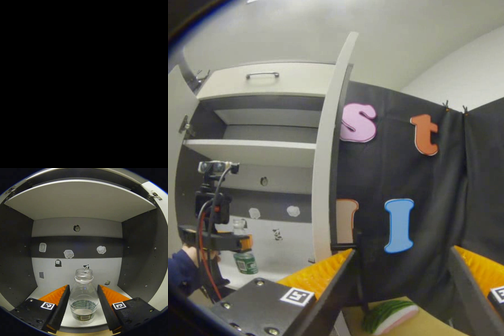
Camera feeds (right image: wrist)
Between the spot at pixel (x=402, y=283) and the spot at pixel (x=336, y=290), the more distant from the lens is the spot at pixel (x=402, y=283).
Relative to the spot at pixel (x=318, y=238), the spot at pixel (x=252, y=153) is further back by 31.0cm.
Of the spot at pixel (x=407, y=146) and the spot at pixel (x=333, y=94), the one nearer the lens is the spot at pixel (x=333, y=94).
